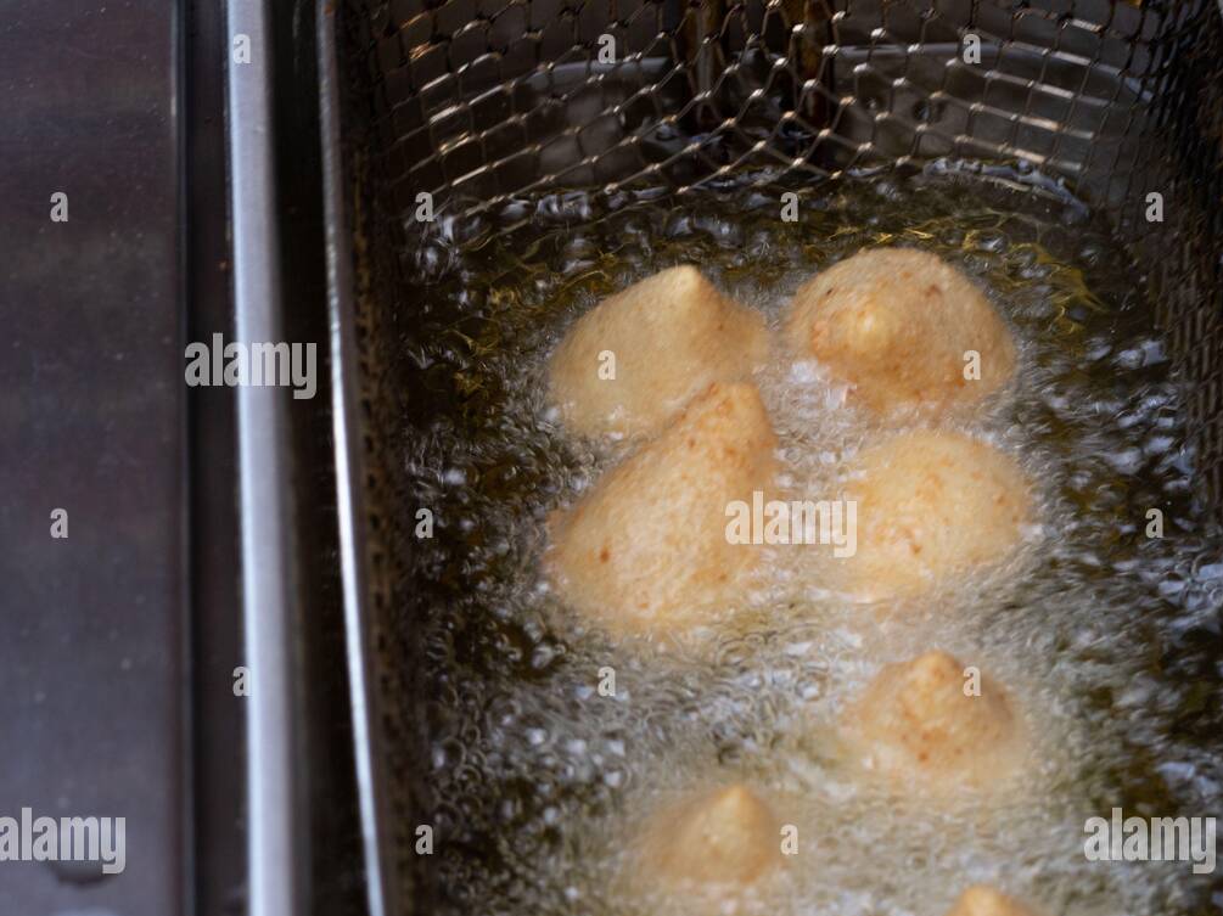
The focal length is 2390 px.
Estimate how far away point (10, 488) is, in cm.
49.8
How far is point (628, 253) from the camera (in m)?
0.625
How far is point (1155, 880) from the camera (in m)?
0.499
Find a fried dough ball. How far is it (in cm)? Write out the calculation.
Position in the image: (669, 522)
Edge pixels: (594, 617), (761, 403)
Apparent size = sqrt((761 - 594)^2 + (617 - 403)^2) = 271 px
Actual size ≈ 6.2 cm
Distance = focal length * actual size / apparent size = 2390 * 6.2 / 271 = 54.7 cm
